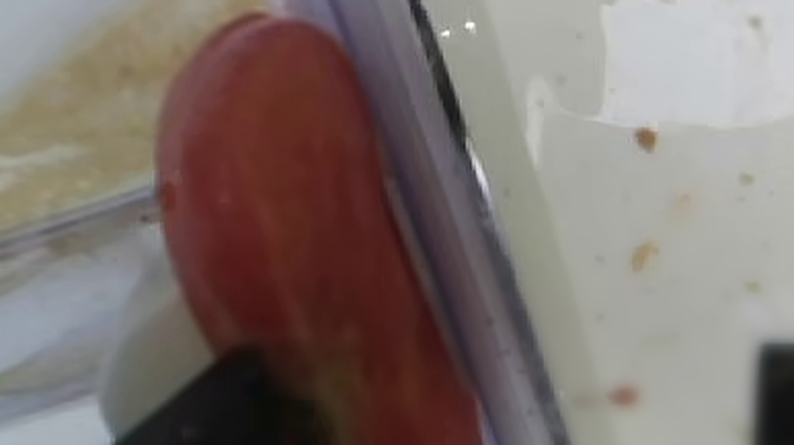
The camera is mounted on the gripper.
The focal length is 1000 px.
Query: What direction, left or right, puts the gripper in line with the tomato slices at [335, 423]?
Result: left
